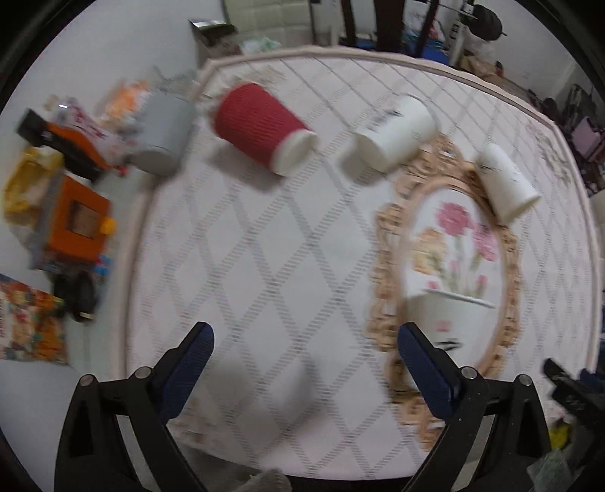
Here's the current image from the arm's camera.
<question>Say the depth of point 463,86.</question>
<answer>27.6 centimeters</answer>
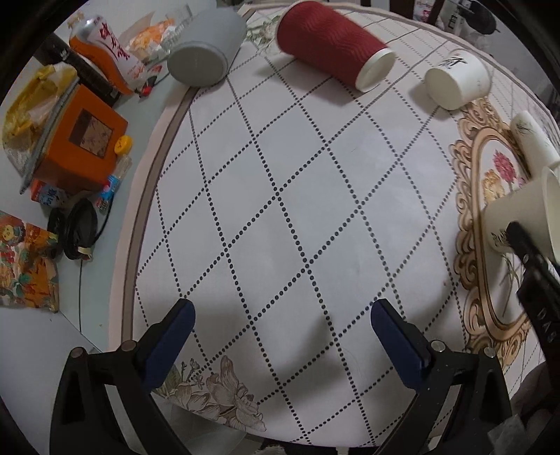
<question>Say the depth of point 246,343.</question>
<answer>15.7 centimeters</answer>
